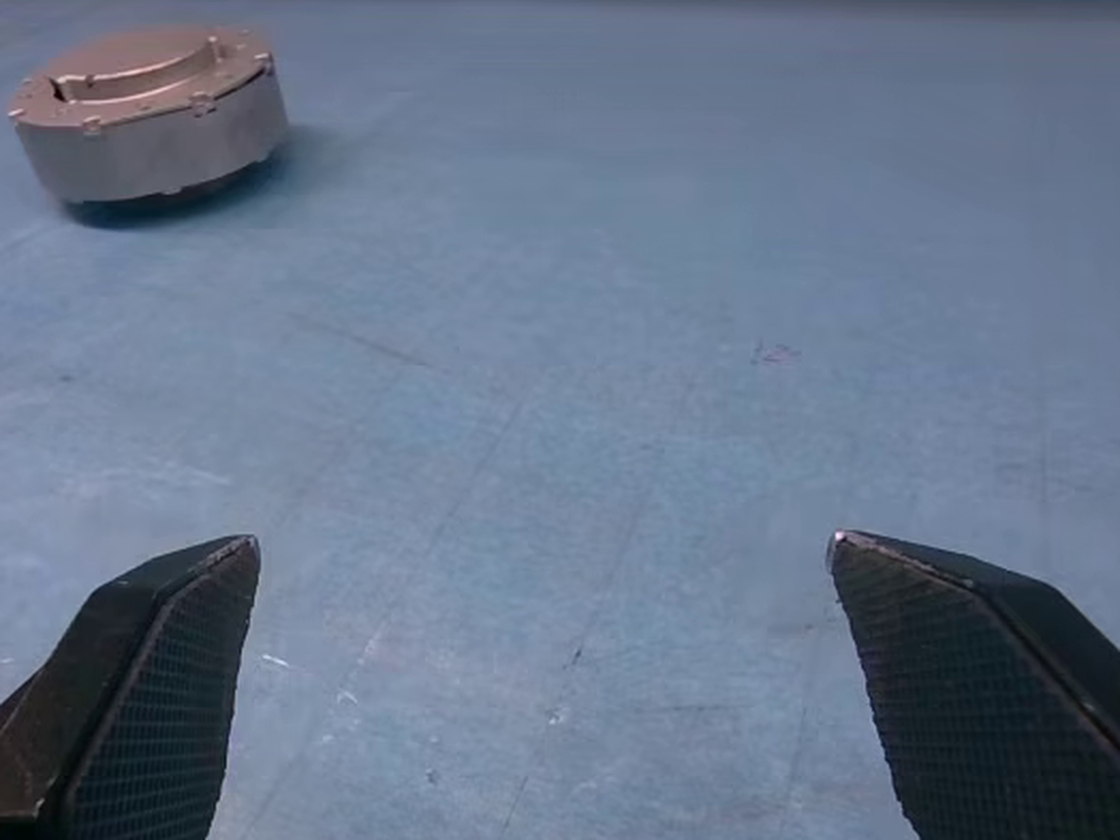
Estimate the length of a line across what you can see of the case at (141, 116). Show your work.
Physical size ≈ 9.0 cm
Endpoints: (20, 141), (278, 89)
Apparent size = √((278 − 20)² + (141 − 89)²) = 263 px
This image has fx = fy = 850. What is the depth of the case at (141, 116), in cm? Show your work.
Distance = focal length × physical size / apparent size = 850 × 9.0 / 263 = 29.1 cm
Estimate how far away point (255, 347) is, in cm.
23.3
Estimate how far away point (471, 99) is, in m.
0.37
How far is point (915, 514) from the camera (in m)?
0.17
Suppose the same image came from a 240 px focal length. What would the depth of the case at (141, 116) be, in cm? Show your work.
Distance = focal length × physical size / apparent size = 240 × 9.0 / 263 = 8.2 cm
